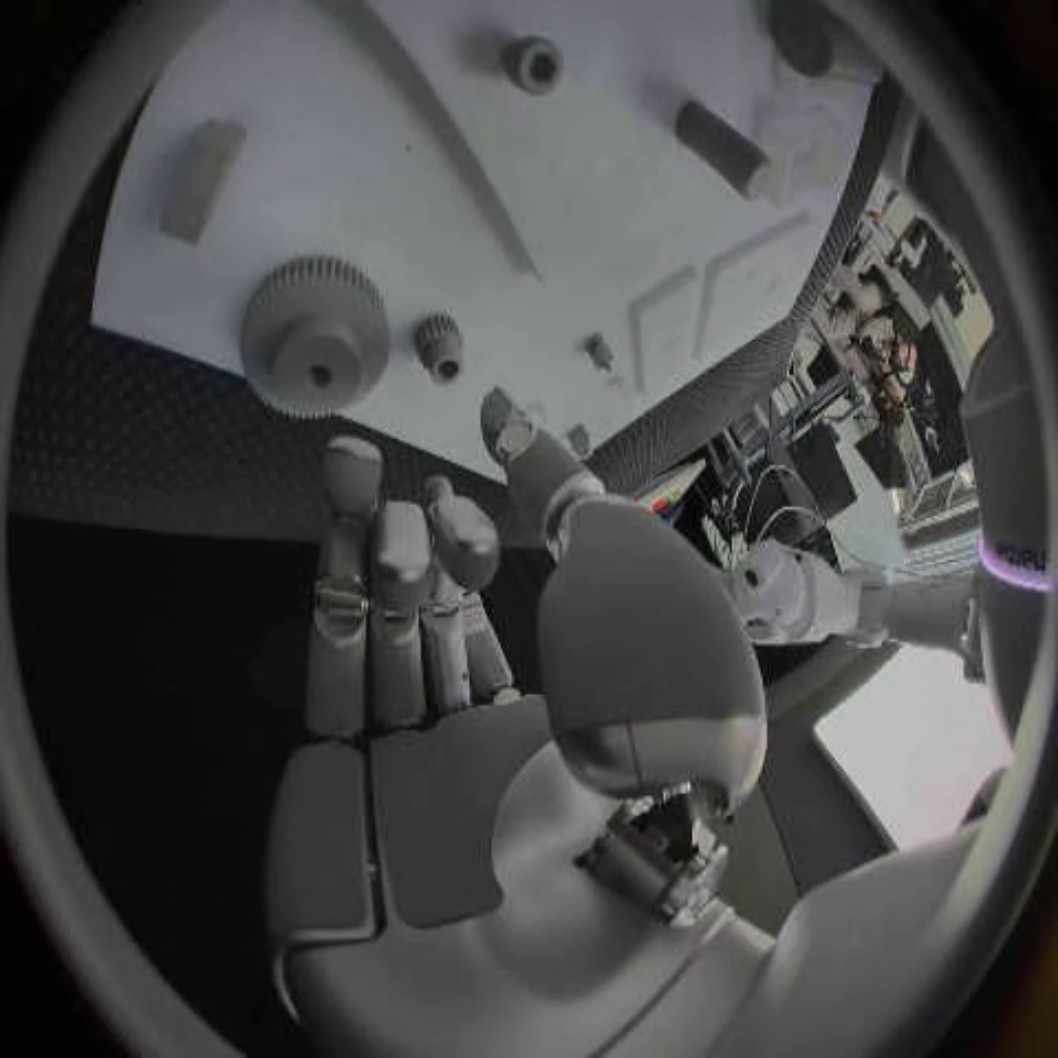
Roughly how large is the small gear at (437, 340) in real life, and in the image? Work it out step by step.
Real size ≈ 2.6 cm
Opposite edges: (437, 314), (437, 382)
Size in pixels = 382 − 314 = 68 px
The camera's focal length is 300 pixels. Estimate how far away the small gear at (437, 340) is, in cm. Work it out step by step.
Depth = focal length × real size / size in pixels = 300 × 2.6 / 68 = 11.5 cm
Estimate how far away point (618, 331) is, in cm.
17.9
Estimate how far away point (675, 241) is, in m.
0.122
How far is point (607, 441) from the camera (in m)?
0.349
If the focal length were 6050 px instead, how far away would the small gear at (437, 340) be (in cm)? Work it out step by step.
Depth = focal length × real size / size in pixels = 6050 × 2.6 / 68 = 231.3 cm
